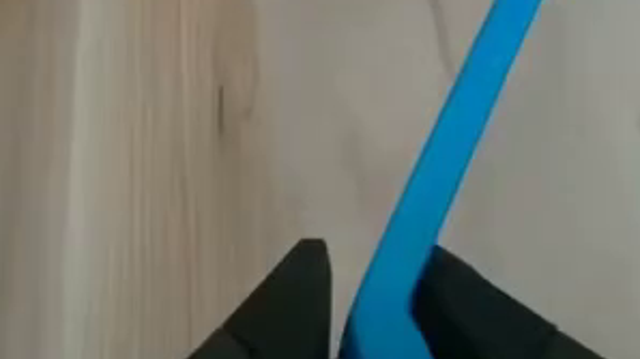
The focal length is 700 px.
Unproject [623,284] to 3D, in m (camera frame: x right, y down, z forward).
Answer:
(0.062, 0.022, 0.144)

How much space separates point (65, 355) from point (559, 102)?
0.395 ft

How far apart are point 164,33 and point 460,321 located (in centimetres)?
11.4

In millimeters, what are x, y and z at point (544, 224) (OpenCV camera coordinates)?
(48, 10, 149)

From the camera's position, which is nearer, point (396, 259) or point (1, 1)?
point (396, 259)

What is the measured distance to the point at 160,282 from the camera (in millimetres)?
140

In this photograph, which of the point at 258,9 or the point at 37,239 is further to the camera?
the point at 258,9

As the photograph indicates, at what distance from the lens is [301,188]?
0.150m

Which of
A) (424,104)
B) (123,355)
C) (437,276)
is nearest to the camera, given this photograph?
(437,276)

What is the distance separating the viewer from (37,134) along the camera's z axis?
15.3cm

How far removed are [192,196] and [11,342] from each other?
45 millimetres

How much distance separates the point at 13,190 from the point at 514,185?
0.108m

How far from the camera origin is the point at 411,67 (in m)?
0.164

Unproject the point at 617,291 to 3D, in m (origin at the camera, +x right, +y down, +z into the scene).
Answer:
(0.061, 0.023, 0.144)

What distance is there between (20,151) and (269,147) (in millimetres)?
55

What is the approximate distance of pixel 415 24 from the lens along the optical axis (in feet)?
0.558

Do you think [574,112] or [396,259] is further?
[574,112]

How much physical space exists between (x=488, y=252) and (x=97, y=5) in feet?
0.357

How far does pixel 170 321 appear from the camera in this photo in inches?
5.38

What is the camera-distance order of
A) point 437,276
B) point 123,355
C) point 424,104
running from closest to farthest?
point 437,276
point 123,355
point 424,104

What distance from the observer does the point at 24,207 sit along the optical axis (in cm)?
14.5

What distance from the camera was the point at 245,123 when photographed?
15.6cm

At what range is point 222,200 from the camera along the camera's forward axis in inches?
5.82
